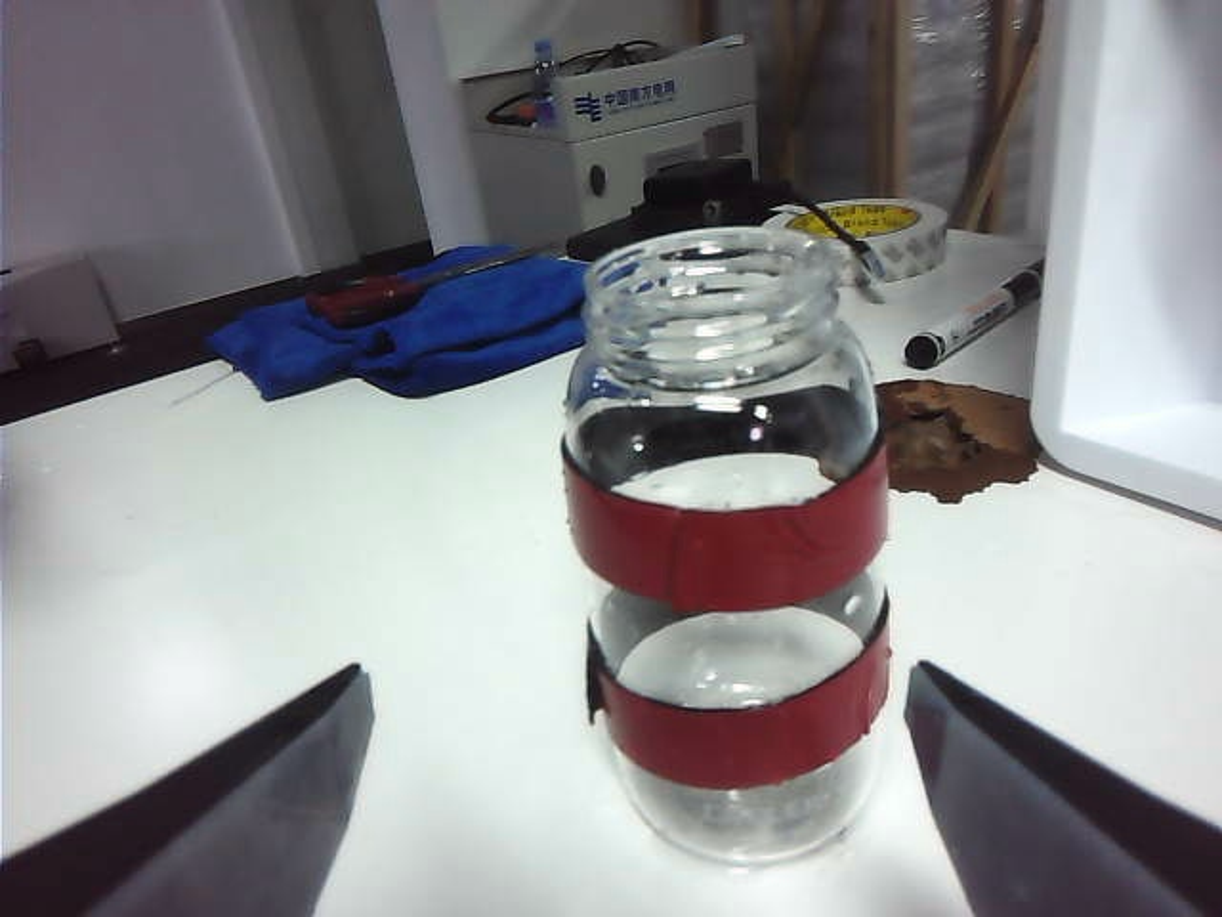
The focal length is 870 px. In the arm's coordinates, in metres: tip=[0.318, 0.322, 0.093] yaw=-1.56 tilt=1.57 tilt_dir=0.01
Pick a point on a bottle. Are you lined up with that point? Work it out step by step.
Bottle: pixel (730, 554)
Going straight down, the gripper lands: below the picture
Offset right in the picture ≈ 0.026 m
Offset up in the picture ≈ 0.052 m
Picture right, in the arm's axes = (cos(yaw), sin(yaw)) = (cos(-1.56), sin(-1.56)) = (0.011, -1.000)
Picture up, in the arm's axes = (-sin(yaw), cos(yaw)) = (1.000, 0.011)
Move = offset right × picture right + offset up × picture up = 0.026 × (0.011, -1.000) + 0.052 × (1.000, 0.011) = (0.052, -0.025) m
Target = tip + move = (0.318, 0.322) + (0.052, -0.025) = (0.370, 0.297) m
Distance to move = √(0.052² + (-0.025)²) = 0.058 m
Lined up (within 0.02 m)? 0.058 ≥ 0.02, so no
